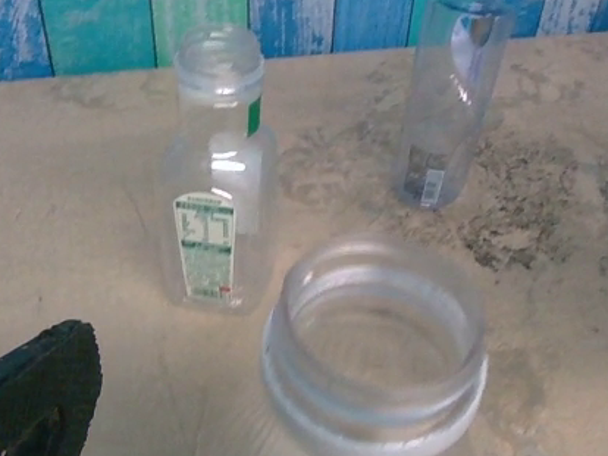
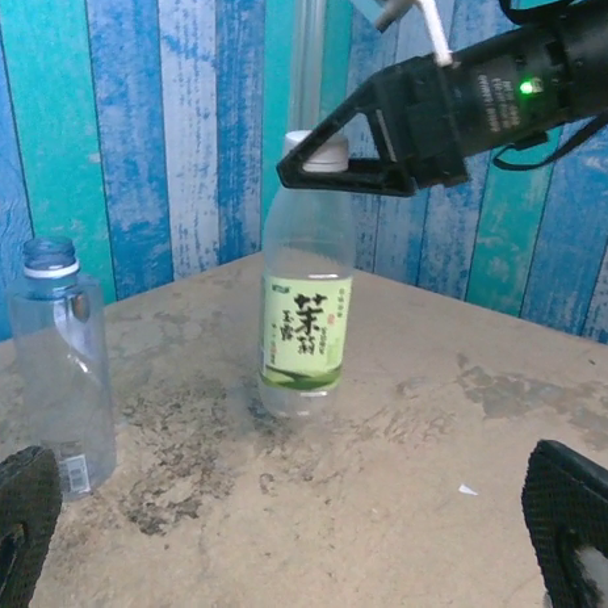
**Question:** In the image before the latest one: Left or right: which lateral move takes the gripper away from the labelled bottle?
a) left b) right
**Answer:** a

